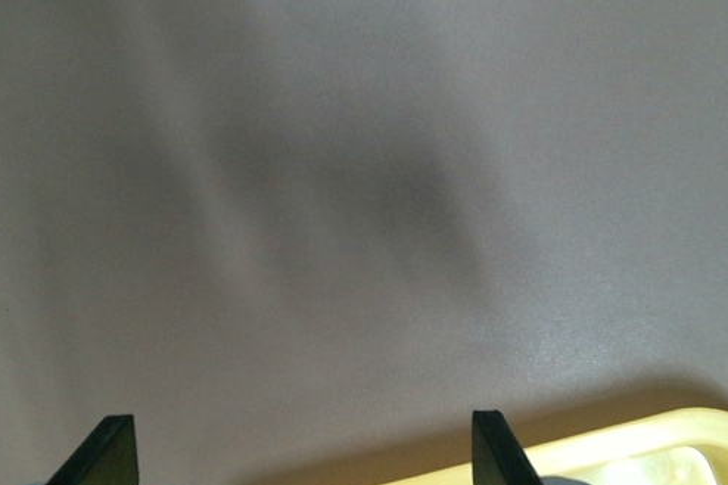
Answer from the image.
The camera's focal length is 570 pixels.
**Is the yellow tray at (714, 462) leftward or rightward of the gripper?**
right

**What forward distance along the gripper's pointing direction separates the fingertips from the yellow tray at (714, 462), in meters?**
0.07

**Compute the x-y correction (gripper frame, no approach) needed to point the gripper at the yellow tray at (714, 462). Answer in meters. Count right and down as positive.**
(0.17, 0.06)

